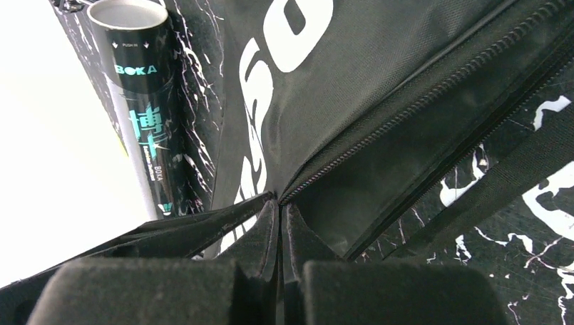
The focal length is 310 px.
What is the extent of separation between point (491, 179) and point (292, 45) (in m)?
0.136

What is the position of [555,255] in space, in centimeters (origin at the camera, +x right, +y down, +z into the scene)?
(13.2, 4.6, 15.0)

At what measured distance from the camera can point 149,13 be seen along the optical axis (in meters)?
0.290

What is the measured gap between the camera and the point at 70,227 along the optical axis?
0.661m

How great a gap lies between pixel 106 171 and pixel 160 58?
51.1cm

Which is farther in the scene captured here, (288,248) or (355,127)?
(355,127)

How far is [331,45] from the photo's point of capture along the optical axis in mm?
169

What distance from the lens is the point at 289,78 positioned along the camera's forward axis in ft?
0.662

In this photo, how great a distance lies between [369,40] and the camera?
0.487ft

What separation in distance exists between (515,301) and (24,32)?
32.43 inches

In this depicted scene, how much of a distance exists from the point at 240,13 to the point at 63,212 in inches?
25.72

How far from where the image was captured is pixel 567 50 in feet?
0.372

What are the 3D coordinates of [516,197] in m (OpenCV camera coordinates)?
(0.113, 0.017, 0.150)

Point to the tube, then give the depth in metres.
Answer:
(143,100), 0.316 metres

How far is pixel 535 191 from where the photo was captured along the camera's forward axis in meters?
0.144

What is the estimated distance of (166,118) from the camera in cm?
35.2

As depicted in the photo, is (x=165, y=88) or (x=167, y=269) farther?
(x=165, y=88)

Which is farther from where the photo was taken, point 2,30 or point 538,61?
point 2,30
